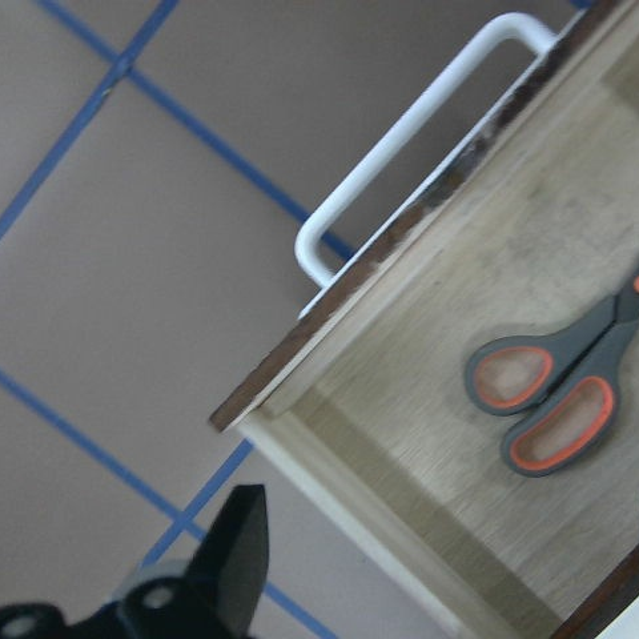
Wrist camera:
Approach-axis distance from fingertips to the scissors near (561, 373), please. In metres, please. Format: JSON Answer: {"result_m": 0.165}
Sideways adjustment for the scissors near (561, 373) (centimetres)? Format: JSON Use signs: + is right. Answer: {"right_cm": 7.0}
